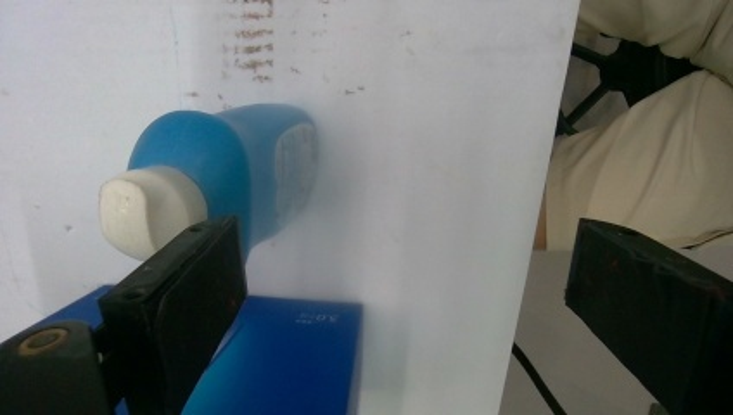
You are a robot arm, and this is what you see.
Q: What's the range from the camera to the white cap @ (147, 211) in m? Return JSON.
A: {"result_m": 0.119}
Q: What's the range from the camera to the bottle @ (234, 165) in m? Return JSON.
A: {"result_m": 0.149}
Q: What's the range from the camera to the carton @ (279, 355) in m? Return JSON.
A: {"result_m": 0.269}
Q: What's the range from the camera to point (426, 256) in m? Return JSON.
A: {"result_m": 0.328}
Q: What's the range from the camera to point (279, 208) in m? Return JSON.
A: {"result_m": 0.207}
Q: What's the range from the camera to point (706, 329) in m? Return JSON.
A: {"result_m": 0.062}
Q: Please compute the straight-line distance between the white cap @ (147, 211) and the carton @ (279, 355). Report lengths in m. Return JSON.
A: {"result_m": 0.183}
